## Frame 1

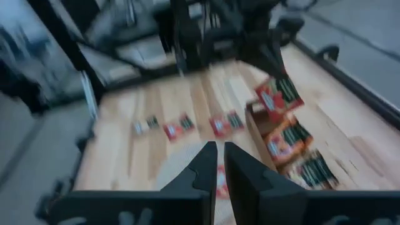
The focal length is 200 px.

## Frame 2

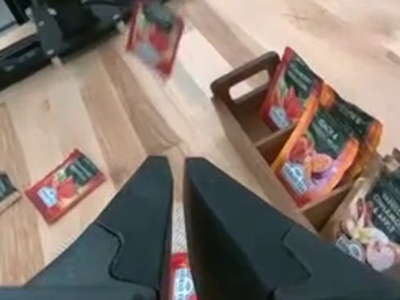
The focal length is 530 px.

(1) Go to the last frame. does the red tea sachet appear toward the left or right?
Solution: left
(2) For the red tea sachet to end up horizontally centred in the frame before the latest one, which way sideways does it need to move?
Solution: left
